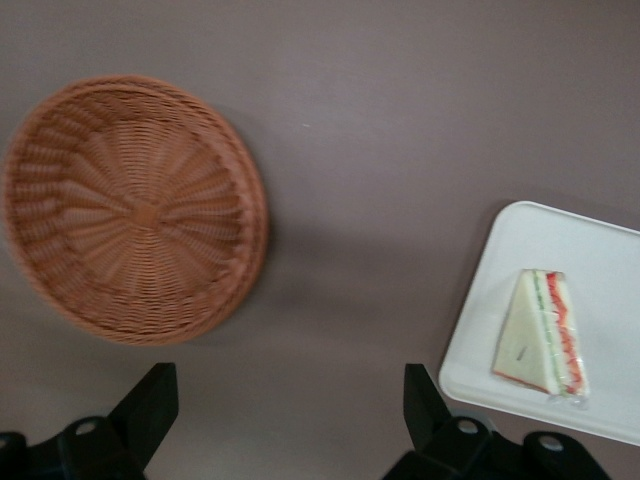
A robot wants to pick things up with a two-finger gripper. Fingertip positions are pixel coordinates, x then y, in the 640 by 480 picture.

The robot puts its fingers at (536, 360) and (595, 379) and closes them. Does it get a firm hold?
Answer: Yes

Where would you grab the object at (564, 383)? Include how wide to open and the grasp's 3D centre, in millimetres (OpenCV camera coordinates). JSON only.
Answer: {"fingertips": [[554, 405], [585, 342]], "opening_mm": 72, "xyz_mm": [243, 127, 379]}

